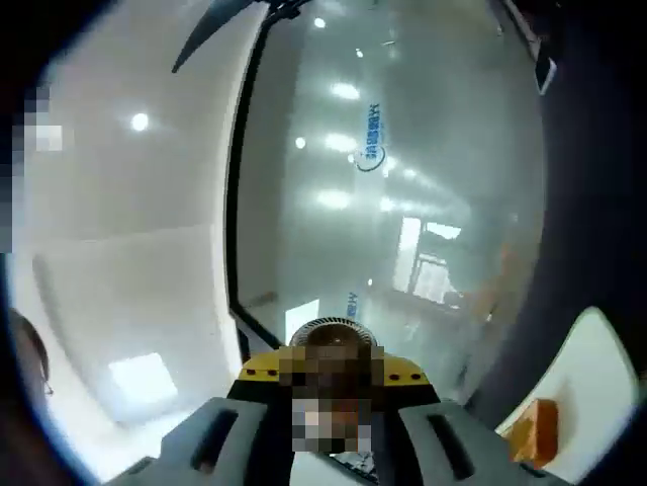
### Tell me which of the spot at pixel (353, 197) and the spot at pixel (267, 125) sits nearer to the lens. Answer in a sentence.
Of the spot at pixel (353, 197) and the spot at pixel (267, 125), the one in front from the camera's view is the spot at pixel (353, 197).

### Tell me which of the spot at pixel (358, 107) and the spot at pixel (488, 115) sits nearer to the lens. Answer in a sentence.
Of the spot at pixel (358, 107) and the spot at pixel (488, 115), the one in front from the camera's view is the spot at pixel (488, 115).

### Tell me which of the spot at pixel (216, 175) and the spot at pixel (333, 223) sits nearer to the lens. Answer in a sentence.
Of the spot at pixel (216, 175) and the spot at pixel (333, 223), the one in front from the camera's view is the spot at pixel (333, 223).

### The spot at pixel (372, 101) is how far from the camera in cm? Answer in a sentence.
The spot at pixel (372, 101) is at a depth of 61.1 centimeters.

